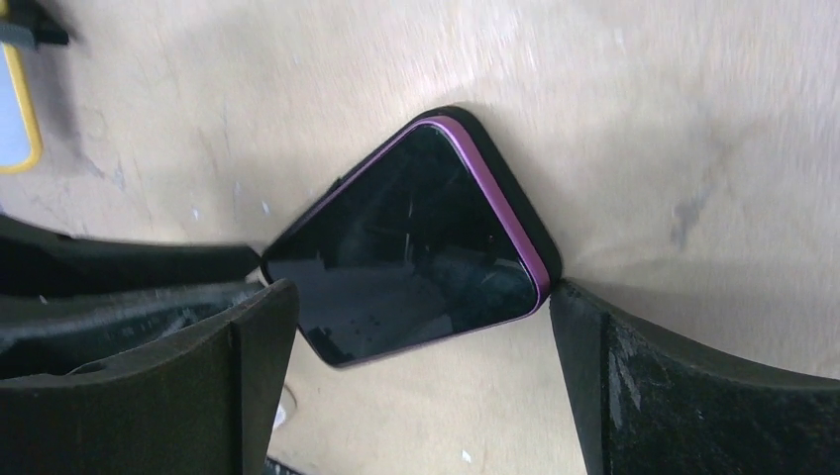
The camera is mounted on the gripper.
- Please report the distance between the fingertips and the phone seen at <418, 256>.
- Approximately 15 mm.
